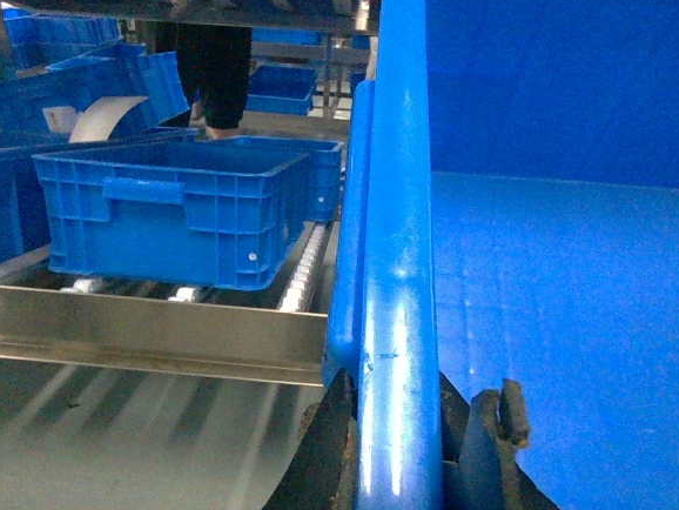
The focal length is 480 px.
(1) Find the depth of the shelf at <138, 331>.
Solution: 24in
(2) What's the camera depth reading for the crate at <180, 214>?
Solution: 26in
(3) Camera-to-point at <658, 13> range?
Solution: 9in
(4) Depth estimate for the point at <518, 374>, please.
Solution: 10in
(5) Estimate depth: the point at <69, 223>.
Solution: 26in
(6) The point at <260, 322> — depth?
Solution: 24in
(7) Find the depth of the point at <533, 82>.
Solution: 11in
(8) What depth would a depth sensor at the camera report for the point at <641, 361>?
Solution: 10in
